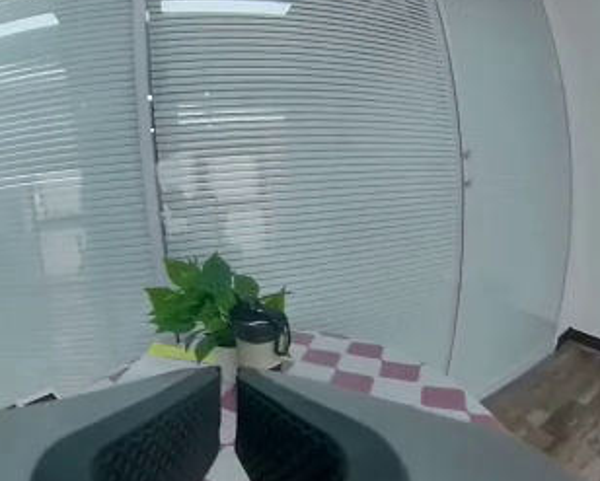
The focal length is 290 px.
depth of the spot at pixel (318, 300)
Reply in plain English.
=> Seen from the camera, the spot at pixel (318, 300) lies at a depth of 926 millimetres.
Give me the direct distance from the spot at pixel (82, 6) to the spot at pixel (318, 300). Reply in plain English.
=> Measured point to point, the spot at pixel (82, 6) and the spot at pixel (318, 300) are 1129 millimetres apart.
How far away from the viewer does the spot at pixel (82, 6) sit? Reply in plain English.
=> From the lens, the spot at pixel (82, 6) is about 540 millimetres away.
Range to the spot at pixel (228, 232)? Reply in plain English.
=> The camera depth at the spot at pixel (228, 232) is 792 millimetres.
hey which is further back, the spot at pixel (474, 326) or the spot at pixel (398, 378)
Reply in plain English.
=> Given the spot at pixel (474, 326) and the spot at pixel (398, 378), the farther one from the lens is the spot at pixel (474, 326).
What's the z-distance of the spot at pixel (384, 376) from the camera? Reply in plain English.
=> The camera depth at the spot at pixel (384, 376) is 595 millimetres.
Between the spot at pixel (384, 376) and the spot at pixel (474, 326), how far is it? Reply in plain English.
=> Between the spot at pixel (474, 326) and the spot at pixel (384, 376), the distance is 880 millimetres.
